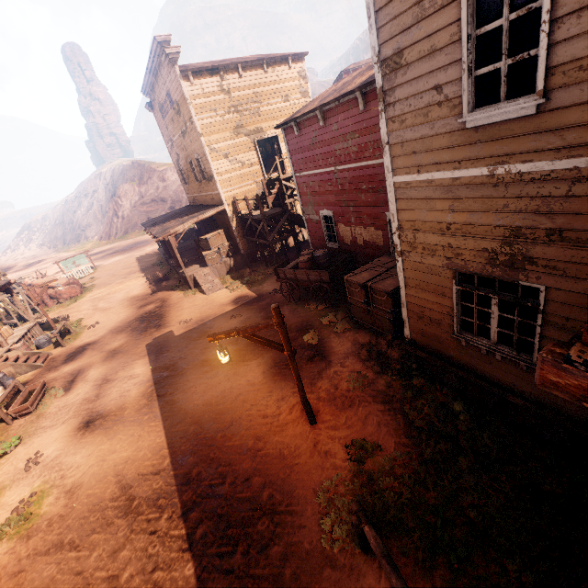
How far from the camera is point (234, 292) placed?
53.5 ft

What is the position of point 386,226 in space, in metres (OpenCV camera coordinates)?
(3.26, -2.39, 10.39)

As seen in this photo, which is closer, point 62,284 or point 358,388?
point 358,388

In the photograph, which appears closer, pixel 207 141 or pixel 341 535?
pixel 341 535

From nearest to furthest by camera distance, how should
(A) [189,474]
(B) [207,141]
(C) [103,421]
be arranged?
(A) [189,474] → (C) [103,421] → (B) [207,141]

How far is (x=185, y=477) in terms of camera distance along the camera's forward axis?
22.6ft

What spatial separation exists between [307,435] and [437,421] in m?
2.96

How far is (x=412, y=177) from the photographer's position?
5.33 m

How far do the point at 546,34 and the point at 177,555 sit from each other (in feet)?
30.8

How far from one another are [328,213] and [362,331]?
560cm

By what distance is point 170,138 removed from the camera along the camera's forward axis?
73.3ft

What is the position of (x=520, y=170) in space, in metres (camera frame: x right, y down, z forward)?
(3.02, -1.65, 3.92)

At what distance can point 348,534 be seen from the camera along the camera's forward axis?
5051 mm

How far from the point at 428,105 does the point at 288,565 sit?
306 inches

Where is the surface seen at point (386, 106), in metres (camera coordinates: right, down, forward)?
(1.62, -3.31, 5.17)

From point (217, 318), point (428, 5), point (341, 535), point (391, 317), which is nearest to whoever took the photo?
point (428, 5)

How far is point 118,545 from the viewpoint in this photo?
5.92 m

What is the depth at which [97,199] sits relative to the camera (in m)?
67.1

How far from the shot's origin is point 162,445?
7949mm

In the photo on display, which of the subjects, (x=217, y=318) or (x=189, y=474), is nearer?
(x=189, y=474)

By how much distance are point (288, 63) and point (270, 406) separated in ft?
65.1

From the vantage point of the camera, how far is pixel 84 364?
13.4 meters

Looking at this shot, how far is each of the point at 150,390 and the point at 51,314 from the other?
692 inches
